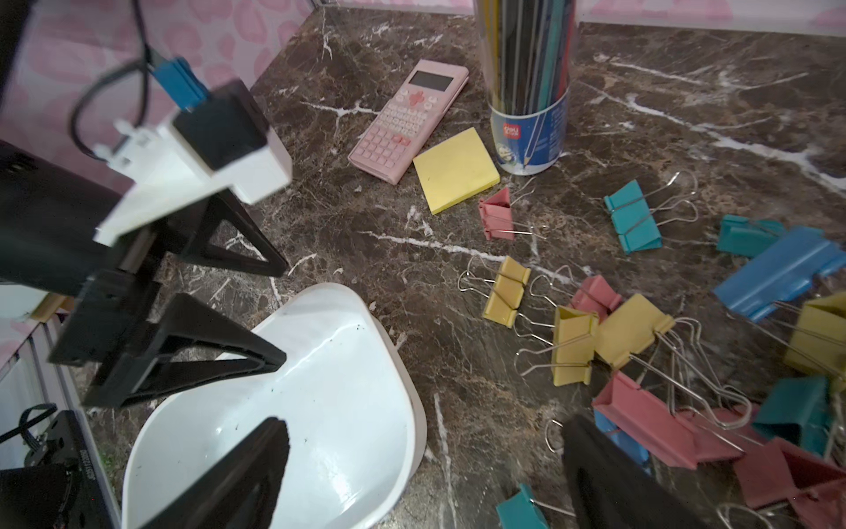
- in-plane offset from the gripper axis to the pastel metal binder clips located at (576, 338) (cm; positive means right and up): (+10.6, -4.4)
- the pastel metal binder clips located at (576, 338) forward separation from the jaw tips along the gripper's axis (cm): 9.8
